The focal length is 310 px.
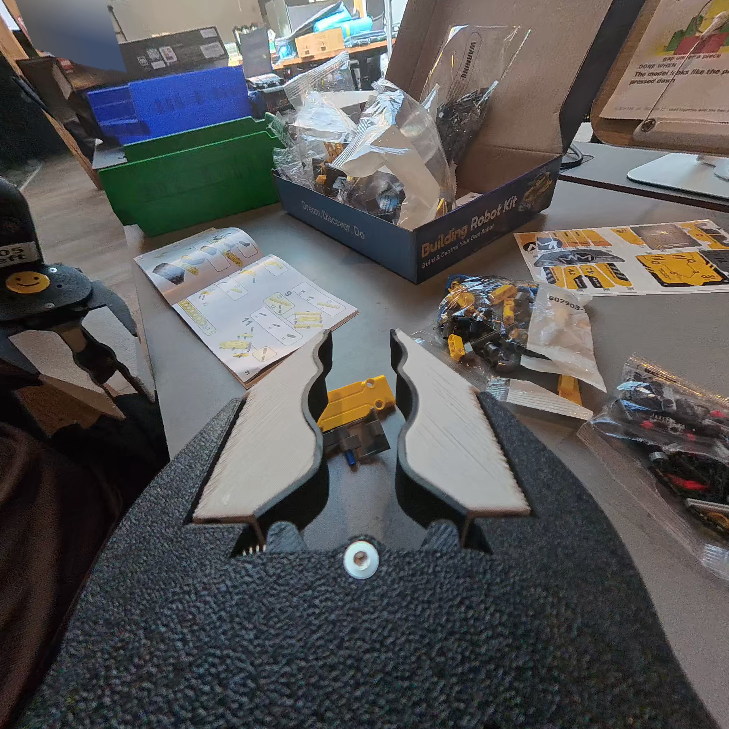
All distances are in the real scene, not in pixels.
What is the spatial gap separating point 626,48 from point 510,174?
0.15m

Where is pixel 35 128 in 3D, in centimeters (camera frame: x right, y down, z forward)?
(-534.5, -384.4, 497.4)

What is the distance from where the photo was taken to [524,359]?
207 mm

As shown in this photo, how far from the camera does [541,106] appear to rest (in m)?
0.36

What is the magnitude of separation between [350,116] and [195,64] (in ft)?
2.20

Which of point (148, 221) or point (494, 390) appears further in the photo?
point (148, 221)

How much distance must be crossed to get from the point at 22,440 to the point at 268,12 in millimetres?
6590

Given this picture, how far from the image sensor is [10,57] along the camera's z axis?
307.3 centimetres

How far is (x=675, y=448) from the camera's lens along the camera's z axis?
0.529 ft

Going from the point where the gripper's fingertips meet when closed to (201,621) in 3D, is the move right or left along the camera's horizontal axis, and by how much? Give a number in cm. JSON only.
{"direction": "left", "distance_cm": 2.3}

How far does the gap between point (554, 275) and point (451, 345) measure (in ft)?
0.48

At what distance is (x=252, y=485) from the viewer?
0.07 meters

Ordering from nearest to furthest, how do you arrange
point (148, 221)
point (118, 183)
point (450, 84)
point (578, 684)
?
point (578, 684) → point (450, 84) → point (118, 183) → point (148, 221)

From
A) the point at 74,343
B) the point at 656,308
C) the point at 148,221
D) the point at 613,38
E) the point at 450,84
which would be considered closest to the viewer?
the point at 656,308

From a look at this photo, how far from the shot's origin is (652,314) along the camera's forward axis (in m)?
0.24

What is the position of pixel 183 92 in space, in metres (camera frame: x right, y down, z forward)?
(-0.383, -0.575, 0.645)

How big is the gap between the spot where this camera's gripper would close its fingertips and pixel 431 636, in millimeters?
122

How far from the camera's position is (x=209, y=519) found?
0.06 meters

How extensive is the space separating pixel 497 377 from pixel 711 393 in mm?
126

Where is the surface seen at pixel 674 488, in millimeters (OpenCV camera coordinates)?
(154, 62, 152)

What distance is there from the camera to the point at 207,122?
0.70m

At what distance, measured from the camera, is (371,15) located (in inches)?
136.89

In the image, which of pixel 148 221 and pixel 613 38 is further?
pixel 148 221

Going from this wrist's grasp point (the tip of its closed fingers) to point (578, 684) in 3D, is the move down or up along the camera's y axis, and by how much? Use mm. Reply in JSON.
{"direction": "down", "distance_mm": 55}

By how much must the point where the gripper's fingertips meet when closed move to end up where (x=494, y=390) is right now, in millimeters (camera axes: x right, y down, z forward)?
(89, 32, 56)

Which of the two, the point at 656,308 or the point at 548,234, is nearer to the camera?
the point at 656,308

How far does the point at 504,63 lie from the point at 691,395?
428 millimetres
